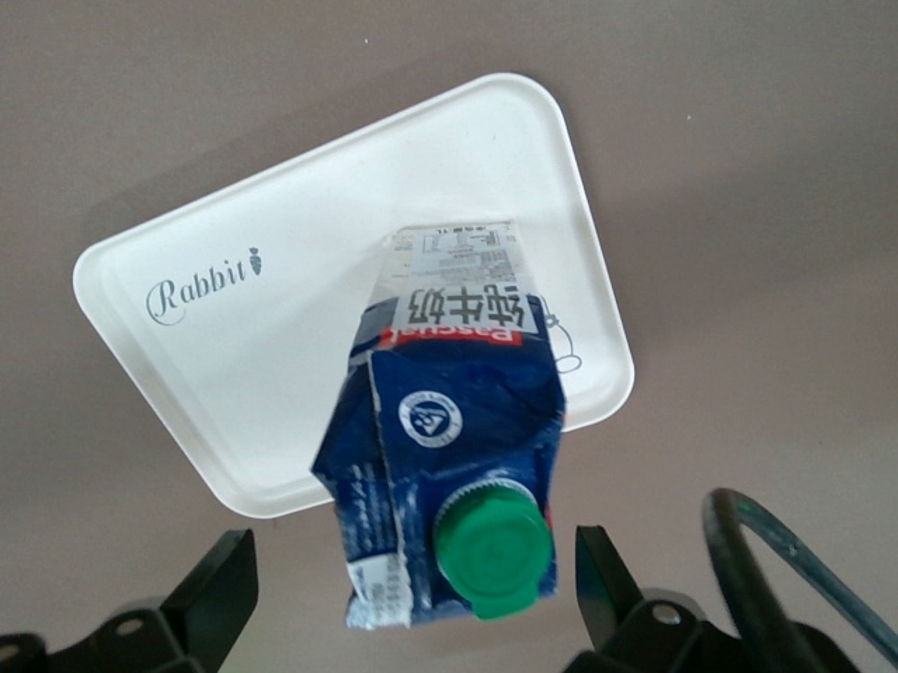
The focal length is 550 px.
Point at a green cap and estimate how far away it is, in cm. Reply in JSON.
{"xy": [491, 536], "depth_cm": 12.2}
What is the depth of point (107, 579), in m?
0.44
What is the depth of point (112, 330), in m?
0.34
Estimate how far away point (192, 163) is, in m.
0.30
